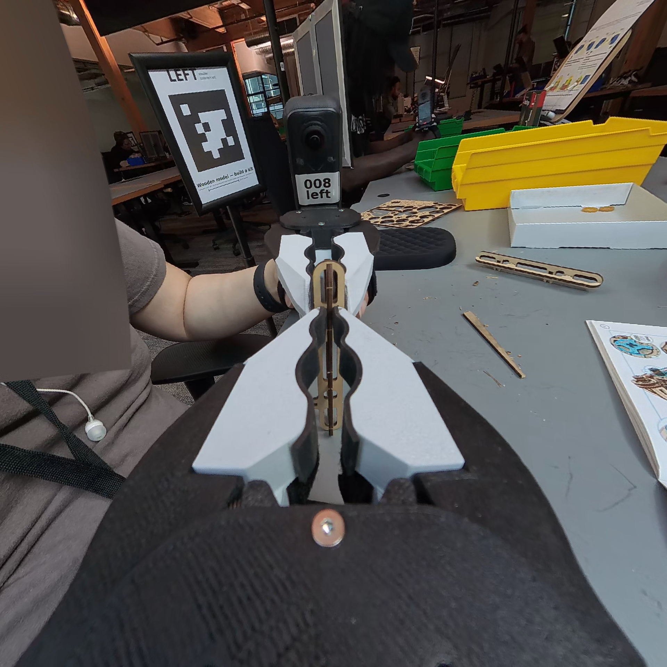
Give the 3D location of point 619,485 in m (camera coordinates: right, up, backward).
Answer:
(0.160, -0.085, -0.156)

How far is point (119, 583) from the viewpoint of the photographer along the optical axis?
0.143 feet

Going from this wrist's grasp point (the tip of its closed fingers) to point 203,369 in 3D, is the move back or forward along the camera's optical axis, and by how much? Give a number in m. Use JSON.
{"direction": "forward", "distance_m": 0.295}

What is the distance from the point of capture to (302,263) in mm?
187

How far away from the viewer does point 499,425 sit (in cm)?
19.5

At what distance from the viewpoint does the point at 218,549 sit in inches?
1.87

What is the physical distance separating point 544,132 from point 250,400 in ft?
2.700

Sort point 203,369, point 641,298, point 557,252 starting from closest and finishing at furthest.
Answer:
point 641,298
point 557,252
point 203,369

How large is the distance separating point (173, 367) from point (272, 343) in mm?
436

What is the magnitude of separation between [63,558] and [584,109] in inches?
200.72

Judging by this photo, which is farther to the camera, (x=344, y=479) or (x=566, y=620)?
(x=344, y=479)

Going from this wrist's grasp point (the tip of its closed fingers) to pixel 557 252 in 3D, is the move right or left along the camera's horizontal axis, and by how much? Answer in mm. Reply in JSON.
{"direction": "right", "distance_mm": 301}

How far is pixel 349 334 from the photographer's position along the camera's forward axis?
0.111 meters

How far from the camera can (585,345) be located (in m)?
0.239

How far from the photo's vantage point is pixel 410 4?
85.3 centimetres

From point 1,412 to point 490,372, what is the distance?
0.353 metres

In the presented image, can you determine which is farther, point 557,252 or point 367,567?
point 557,252

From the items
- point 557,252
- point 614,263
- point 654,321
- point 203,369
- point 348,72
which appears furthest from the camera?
point 348,72

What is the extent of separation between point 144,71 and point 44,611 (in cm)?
83.2

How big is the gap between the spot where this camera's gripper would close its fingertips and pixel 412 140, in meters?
1.078

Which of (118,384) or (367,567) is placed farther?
(118,384)

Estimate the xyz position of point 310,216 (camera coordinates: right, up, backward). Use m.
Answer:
(-0.021, 0.106, -0.253)

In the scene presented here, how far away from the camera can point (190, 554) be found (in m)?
0.047

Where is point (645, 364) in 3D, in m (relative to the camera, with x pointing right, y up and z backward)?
(0.235, -0.023, -0.211)

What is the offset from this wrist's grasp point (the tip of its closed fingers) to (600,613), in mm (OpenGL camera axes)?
(43, -57, 110)

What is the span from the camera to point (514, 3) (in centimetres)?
468.6

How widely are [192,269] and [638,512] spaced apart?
2880 millimetres
